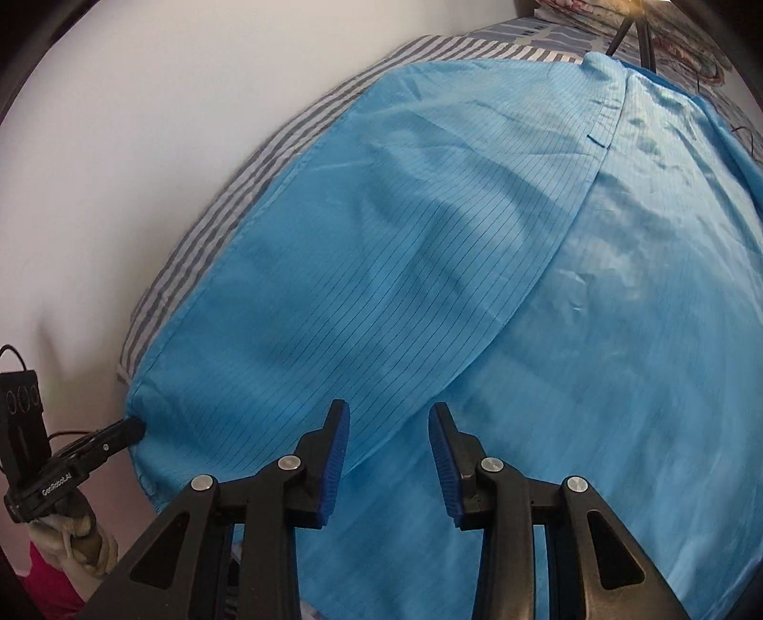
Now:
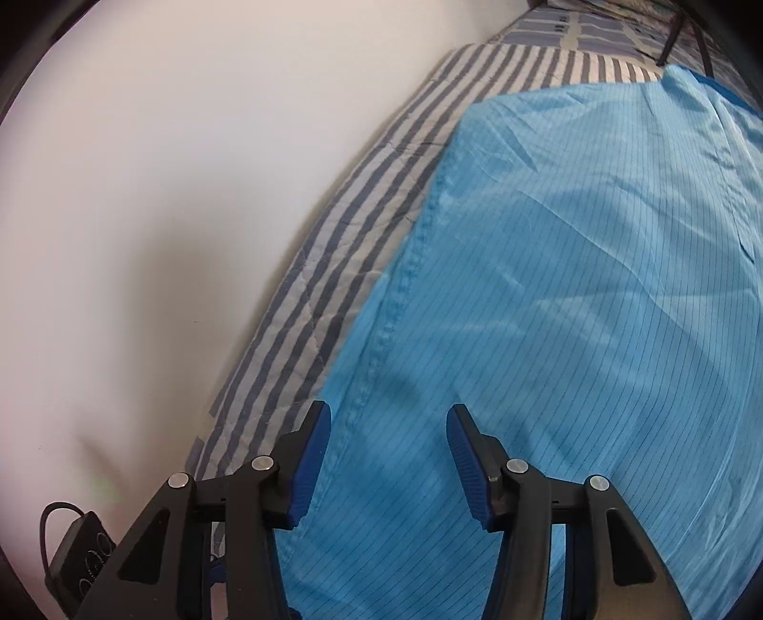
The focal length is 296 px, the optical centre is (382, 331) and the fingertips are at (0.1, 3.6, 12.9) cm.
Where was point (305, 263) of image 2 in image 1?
[258, 158]
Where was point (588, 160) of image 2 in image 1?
[463, 95]
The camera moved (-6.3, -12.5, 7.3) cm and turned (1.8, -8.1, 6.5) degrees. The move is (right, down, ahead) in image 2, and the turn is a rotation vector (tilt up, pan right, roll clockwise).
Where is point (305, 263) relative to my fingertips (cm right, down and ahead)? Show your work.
Match in image 1: (258, 158)
Lens distortion: too large to triangulate
Depth by eye ≈ 23.8 cm
Right of the camera ≈ -6.4 cm
Down from the camera ≈ -5.7 cm
Offset = (right, down, depth) − fingertips = (-6.4, -5.7, 23.8) − (0.1, 3.6, 12.9) = (-6.5, -9.3, 10.9) cm
Would the fingertips close on that exact spot? no
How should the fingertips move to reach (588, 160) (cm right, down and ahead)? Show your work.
Match in image 1: (463, 95)
Lens distortion: too large to triangulate
Depth by eye ≈ 14.6 cm
Right of the camera ≈ 14.8 cm
Down from the camera ≈ -12.2 cm
Offset = (right, down, depth) − fingertips = (14.8, -12.2, 14.6) − (0.1, 3.6, 12.9) = (14.7, -15.8, 1.7) cm
Would the fingertips close on that exact spot? no
